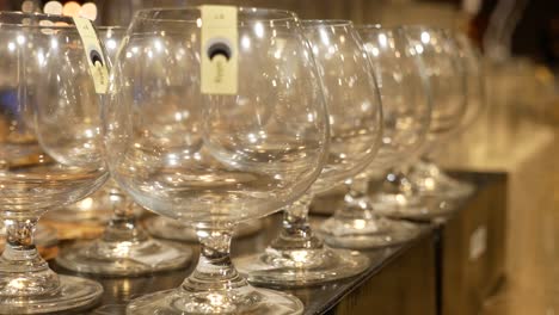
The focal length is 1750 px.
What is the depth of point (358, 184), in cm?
107.1
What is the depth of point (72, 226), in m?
1.06
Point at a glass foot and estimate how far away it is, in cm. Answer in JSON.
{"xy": [124, 257], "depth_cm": 94.0}
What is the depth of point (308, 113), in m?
0.80
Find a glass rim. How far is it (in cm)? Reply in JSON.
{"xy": [197, 8], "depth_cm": 79.1}
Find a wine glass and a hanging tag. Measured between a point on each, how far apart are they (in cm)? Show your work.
Wine glass: pixel (339, 166), depth ≈ 92.6 cm
Hanging tag: pixel (219, 50), depth ≈ 78.4 cm
Difference across the image ≈ 7.9 cm
Depth difference = 92.6 − 78.4 = 14.2 cm
Total distance = √(difference across the image² + depth difference²) = √(7.9² + 14.2²) = 16.2 cm
